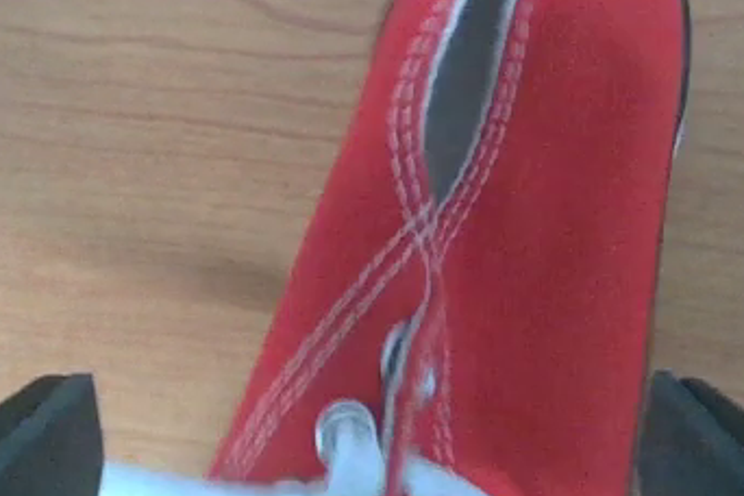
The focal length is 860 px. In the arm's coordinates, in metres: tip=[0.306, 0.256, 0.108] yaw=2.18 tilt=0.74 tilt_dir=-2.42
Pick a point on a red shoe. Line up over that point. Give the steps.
Red shoe: at (555, 190)
Going straight down, the gripper lands at: (394, 410)
Offset right in the picture ~ 0.025 m
Offset up in the picture ~ 0.035 m
Picture right, in the arm's axes = (cos(yaw), sin(yaw)) = (cos(2.18), sin(2.18)) = (-0.572, 0.820)
Picture up, in the arm's axes = (-sin(yaw), cos(yaw)) = (-0.820, -0.572)
Move = offset right * picture right + offset up * picture up = 0.025 * (-0.572, 0.820) + 0.035 * (-0.820, -0.572) = (-0.043, 0.000) m
New position = tip + move = (0.306, 0.256) + (-0.043, 0.000) = (0.263, 0.256) m
Distance to move = sqrt((-0.043)**2 + 0.000**2) = 0.043 m
Already lined up (within 0.02 m)? 0.043 >= 0.02, so no
